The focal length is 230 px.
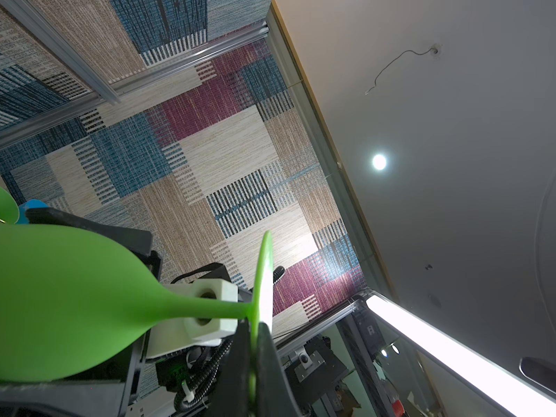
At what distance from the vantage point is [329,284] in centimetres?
94.9

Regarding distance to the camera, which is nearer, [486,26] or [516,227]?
[486,26]

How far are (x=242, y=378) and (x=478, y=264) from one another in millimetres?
2315

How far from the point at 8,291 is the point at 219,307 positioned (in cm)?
9.2

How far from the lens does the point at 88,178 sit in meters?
0.706

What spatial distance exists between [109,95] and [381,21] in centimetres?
176.8

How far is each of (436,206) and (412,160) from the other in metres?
0.377

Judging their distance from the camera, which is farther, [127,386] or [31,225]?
[127,386]

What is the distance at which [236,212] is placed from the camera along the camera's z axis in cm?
82.9

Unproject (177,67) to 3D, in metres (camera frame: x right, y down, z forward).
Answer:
(-0.338, -0.444, 0.741)

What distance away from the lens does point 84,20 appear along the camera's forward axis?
455mm

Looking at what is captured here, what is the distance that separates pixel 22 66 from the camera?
1.564ft

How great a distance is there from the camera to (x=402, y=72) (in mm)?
1653

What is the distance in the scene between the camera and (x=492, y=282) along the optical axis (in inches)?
71.86

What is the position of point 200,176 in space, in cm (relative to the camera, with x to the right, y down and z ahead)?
(-27.5, -10.6, 79.3)

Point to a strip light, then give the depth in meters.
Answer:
[439,346], 0.664 meters

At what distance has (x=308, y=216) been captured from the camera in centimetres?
89.7

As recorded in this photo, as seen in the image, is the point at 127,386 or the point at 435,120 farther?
the point at 435,120
